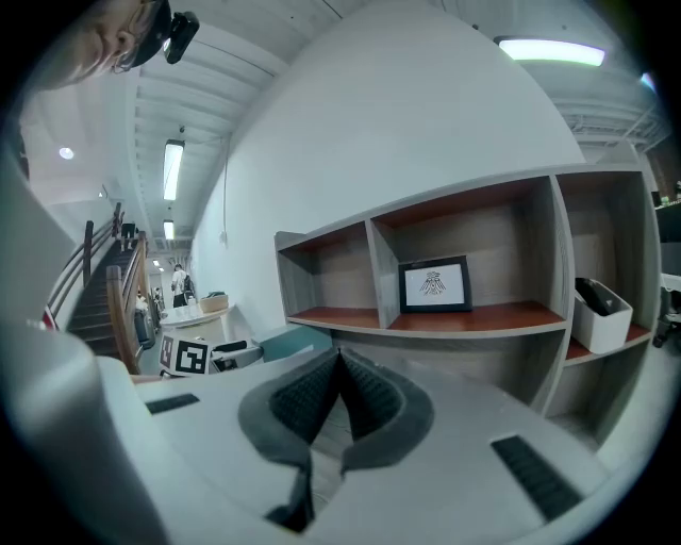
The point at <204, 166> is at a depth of 154 centimeters.
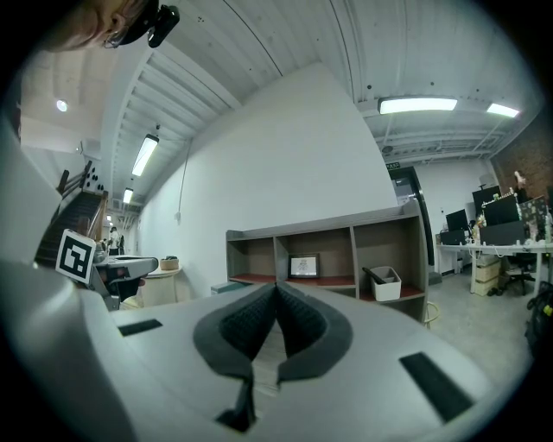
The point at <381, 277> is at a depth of 41 centimeters.
